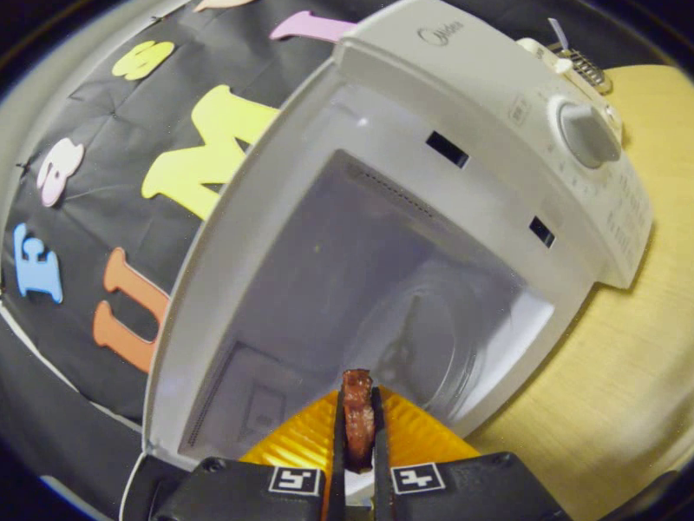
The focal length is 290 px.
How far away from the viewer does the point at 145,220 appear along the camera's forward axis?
0.54 metres

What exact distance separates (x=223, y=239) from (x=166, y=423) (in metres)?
0.14

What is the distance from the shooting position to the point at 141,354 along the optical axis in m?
0.57

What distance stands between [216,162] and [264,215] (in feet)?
1.90

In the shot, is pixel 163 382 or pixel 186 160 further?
pixel 186 160

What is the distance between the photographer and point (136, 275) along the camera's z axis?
55.1cm

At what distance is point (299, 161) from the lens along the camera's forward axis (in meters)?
0.10

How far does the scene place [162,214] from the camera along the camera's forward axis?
547 mm

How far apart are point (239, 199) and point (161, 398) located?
13.5 centimetres

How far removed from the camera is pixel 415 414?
10.1cm

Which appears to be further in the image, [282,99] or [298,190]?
[282,99]

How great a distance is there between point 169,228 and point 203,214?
0.308ft

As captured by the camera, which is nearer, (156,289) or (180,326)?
(180,326)

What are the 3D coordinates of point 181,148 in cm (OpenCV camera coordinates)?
(-40.8, -32.4, 54.8)

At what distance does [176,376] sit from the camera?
11.3cm

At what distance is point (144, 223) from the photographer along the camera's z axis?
0.54 meters

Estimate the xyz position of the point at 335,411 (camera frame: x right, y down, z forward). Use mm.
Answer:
(-5, 76, 107)

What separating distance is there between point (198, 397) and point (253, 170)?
136 millimetres

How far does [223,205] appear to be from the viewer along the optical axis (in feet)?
0.33

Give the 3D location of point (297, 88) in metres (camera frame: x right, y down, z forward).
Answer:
(-0.116, -0.463, 0.525)

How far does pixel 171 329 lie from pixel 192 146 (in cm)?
64.3
